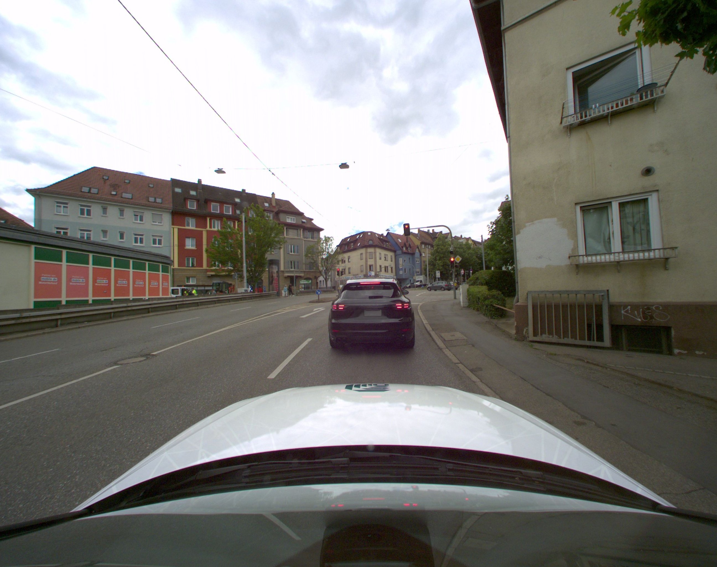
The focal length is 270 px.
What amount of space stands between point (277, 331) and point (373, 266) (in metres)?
61.1

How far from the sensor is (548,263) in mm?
6019

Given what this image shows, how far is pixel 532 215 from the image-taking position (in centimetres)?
620

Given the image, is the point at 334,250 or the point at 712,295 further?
the point at 334,250

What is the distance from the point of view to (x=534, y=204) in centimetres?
619

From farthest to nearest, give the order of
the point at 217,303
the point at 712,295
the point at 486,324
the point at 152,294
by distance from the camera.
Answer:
the point at 217,303, the point at 152,294, the point at 486,324, the point at 712,295

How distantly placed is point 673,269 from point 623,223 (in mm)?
1154

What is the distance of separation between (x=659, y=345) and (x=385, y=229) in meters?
30.1

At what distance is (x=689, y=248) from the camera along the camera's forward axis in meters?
4.83

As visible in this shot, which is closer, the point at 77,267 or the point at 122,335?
the point at 122,335

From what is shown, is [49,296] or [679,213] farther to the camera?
[49,296]

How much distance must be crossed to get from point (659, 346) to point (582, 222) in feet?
8.98

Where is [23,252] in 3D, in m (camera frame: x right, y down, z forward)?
(-13.50, -1.16, 10.67)

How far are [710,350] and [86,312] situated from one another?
61.2 ft

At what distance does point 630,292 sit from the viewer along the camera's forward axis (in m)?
5.27

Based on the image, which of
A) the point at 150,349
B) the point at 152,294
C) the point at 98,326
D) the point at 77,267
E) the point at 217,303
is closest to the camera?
the point at 150,349

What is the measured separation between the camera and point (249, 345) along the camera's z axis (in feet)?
22.1

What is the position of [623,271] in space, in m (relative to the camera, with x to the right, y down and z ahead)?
(5.15, -0.21, 5.32)

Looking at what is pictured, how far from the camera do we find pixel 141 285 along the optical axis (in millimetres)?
16364

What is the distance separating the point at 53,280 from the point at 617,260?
1949 centimetres

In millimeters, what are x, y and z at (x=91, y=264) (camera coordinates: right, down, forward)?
(-13472, -830, 13298)

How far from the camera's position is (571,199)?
5.81 m

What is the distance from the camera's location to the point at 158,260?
57.6 feet
